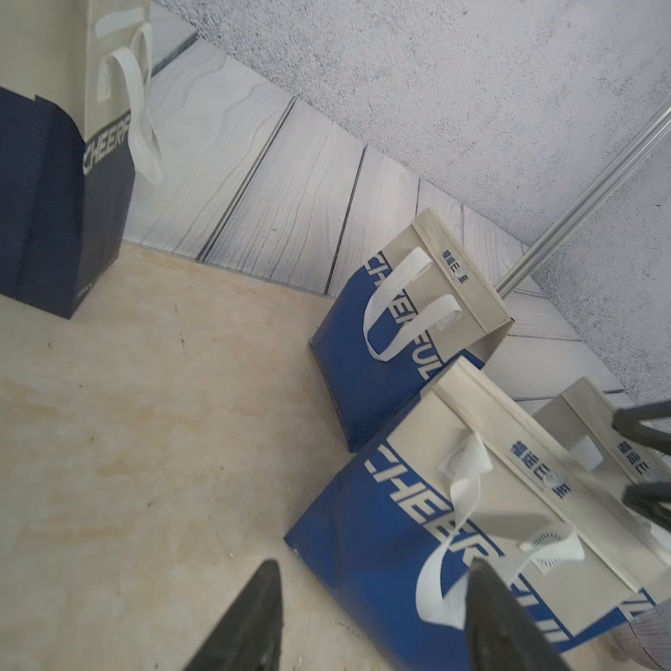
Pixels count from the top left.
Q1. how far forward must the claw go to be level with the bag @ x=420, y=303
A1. About 0.353 m.

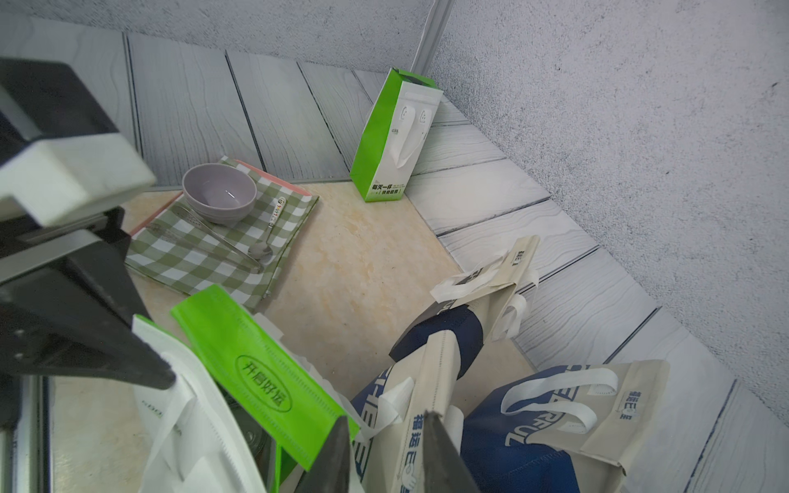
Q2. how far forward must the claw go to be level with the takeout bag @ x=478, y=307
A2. About 0.219 m.

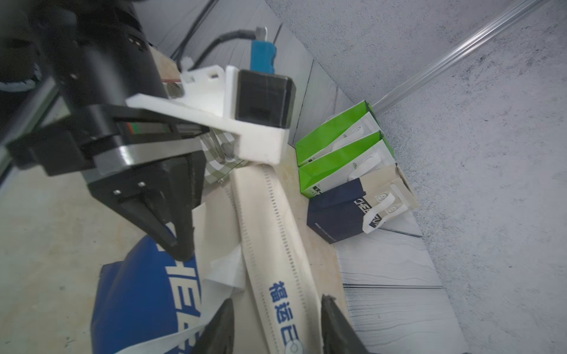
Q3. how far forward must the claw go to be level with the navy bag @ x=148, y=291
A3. About 0.052 m.

